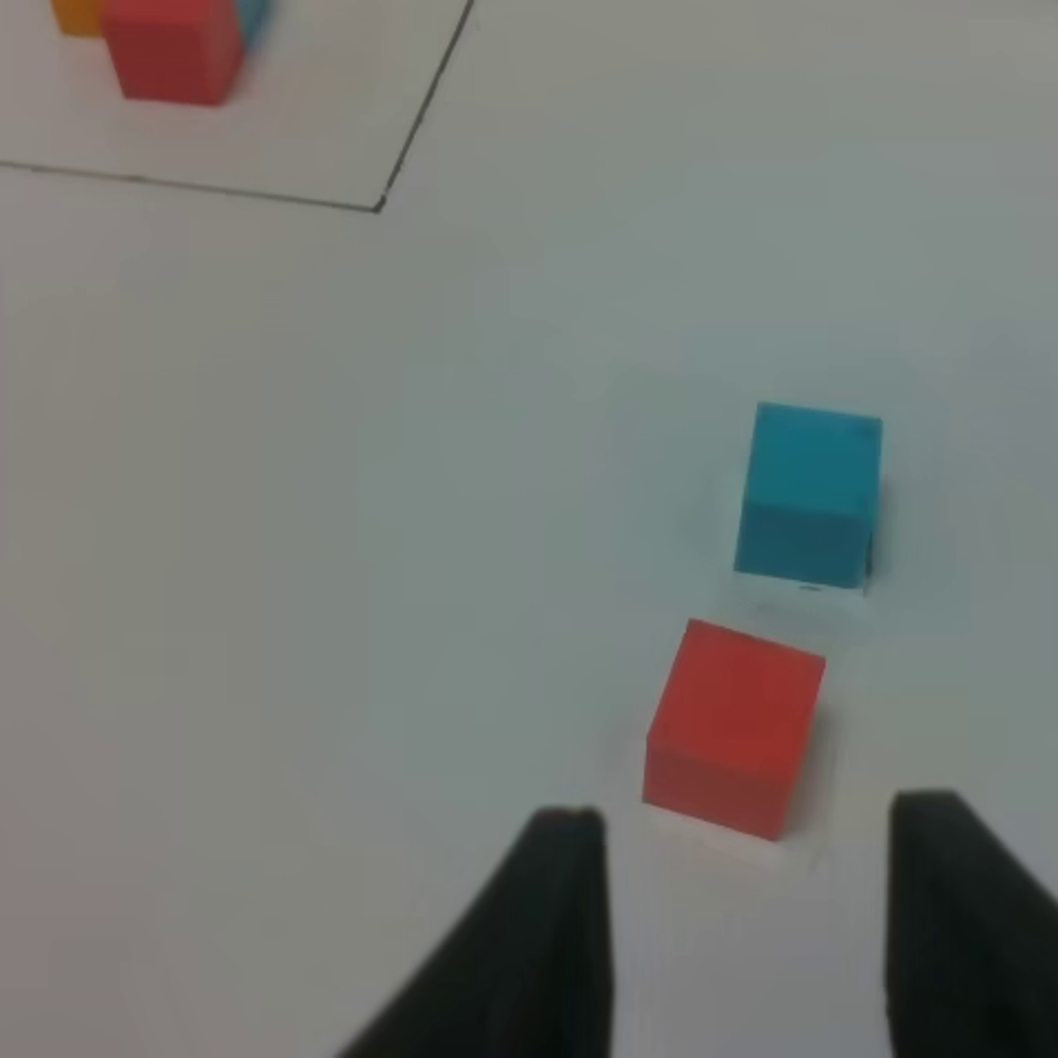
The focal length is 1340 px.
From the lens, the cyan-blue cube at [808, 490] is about 41.1 centimeters away.
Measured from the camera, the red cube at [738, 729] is 36.3 centimeters away.
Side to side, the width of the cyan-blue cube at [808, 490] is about 4.2 centimeters.
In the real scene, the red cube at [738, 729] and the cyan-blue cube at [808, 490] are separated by 8.5 centimeters, point to point.
